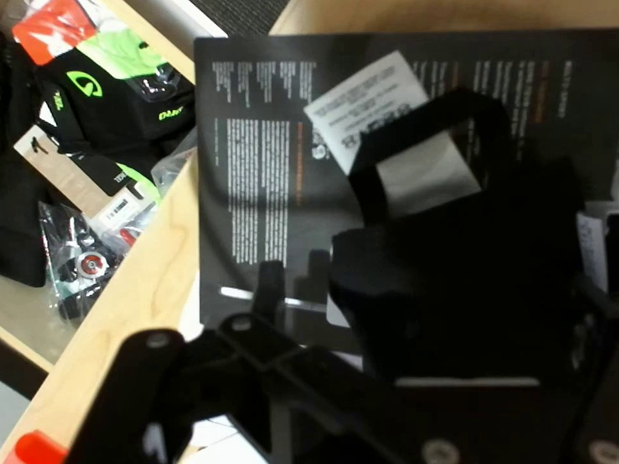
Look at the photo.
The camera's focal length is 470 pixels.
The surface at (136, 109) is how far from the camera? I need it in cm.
39.9 centimeters.
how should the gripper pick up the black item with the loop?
Grasp it gently by the loop.
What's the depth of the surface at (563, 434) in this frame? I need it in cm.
8.1 centimeters.
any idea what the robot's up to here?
It looks like the gripper is being positioned over a black item with a loop, perhaps to pick it up.
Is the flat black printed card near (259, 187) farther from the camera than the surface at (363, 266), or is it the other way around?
The flat black printed card near (259, 187).
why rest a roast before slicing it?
So it keeps more of its juices.
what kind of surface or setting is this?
It's a light wooden surface next to an open drawer or bin of packaged goods.
